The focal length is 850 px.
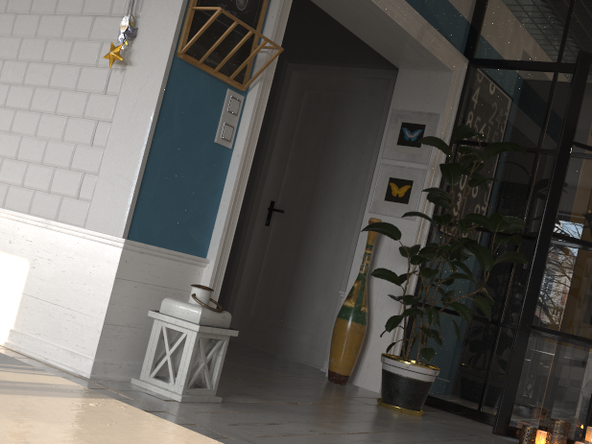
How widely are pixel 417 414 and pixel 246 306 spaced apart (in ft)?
7.22

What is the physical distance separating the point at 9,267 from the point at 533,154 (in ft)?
11.1

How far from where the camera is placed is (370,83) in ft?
21.6

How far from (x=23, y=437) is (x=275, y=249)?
6418mm

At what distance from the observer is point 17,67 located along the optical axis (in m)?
4.09

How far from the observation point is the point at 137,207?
3.57m

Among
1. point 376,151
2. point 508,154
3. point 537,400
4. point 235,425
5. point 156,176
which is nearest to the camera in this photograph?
point 235,425

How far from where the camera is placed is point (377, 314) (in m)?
5.78

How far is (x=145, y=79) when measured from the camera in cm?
361

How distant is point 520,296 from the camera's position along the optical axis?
5448mm

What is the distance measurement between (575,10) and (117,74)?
3.31 metres

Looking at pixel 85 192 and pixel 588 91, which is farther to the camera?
pixel 588 91

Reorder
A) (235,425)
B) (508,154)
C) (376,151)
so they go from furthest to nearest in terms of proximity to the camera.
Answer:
1. (376,151)
2. (508,154)
3. (235,425)

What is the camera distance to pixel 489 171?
5.71m

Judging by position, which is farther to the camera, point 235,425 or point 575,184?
point 575,184

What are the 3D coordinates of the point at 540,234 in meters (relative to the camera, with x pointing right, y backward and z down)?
(1.42, -4.99, 0.07)

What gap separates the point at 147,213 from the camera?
362 centimetres

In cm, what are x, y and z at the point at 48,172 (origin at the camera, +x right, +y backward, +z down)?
(-113, -383, -23)

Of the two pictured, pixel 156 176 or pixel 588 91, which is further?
pixel 588 91

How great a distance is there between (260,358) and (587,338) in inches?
86.8

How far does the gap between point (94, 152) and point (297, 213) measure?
3.17 metres

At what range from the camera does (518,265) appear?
5.50m

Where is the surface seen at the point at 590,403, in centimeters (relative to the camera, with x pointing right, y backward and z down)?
(173, -505, 107)
